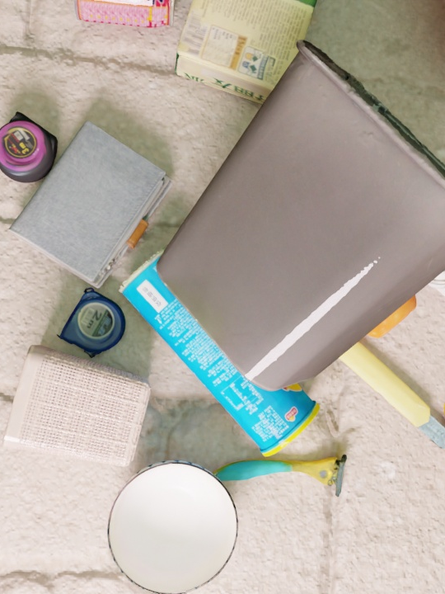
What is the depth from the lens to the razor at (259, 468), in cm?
73.4
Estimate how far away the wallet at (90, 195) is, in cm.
72.5
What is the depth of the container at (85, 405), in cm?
68.7
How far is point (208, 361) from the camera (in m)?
0.678
